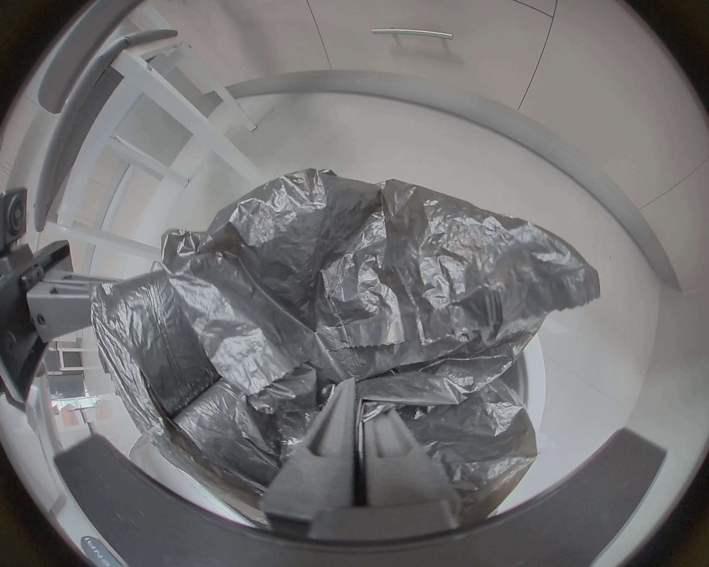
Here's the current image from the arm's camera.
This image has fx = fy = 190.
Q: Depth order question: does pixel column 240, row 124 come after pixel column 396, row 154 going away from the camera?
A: yes
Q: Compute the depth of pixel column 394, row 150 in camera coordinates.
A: Depth: 38 cm.
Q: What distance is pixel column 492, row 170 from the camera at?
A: It's 33 cm away.
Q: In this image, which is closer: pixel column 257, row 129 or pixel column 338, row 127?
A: Pixel column 338, row 127 is in front.
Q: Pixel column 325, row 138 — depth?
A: Somewhere near 42 cm.
